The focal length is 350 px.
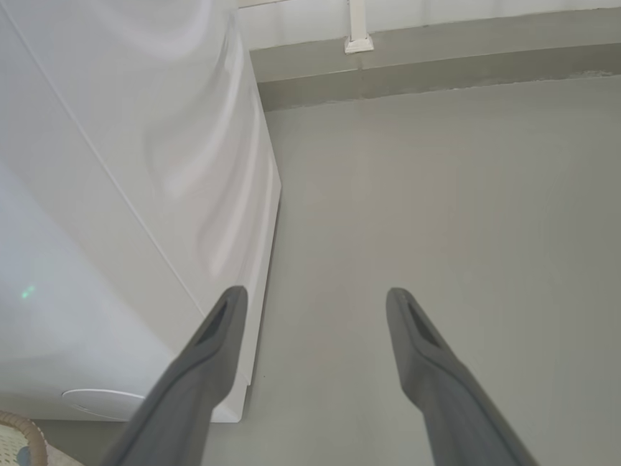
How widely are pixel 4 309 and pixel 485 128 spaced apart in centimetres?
86.4

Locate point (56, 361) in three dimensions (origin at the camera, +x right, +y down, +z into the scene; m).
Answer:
(-0.200, 0.101, 0.263)

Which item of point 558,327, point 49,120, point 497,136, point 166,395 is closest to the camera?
point 166,395

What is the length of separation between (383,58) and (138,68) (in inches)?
32.50

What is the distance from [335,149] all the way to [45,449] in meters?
0.733

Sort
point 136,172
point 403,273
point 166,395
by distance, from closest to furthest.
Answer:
1. point 166,395
2. point 136,172
3. point 403,273

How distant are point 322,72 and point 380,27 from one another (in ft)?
0.921

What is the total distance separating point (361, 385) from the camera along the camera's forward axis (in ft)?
1.349

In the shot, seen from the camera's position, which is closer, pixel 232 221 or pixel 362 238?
pixel 232 221

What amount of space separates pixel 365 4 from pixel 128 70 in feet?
2.960

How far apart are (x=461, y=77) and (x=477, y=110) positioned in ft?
0.342

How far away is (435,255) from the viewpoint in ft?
1.796

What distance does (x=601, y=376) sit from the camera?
14.56 inches

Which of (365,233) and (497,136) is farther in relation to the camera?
(497,136)

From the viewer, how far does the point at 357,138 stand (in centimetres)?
85.6

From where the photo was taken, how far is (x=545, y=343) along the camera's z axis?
41.1 cm

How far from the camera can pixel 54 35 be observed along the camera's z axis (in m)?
0.175

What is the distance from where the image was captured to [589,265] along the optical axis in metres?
0.484

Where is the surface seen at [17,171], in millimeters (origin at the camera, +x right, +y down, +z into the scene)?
(-124, -26, 148)

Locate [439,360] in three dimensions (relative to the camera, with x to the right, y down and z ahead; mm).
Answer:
(30, 29, 77)

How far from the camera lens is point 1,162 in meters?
0.142

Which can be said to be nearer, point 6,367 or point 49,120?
point 49,120

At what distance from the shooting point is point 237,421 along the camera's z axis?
402 millimetres
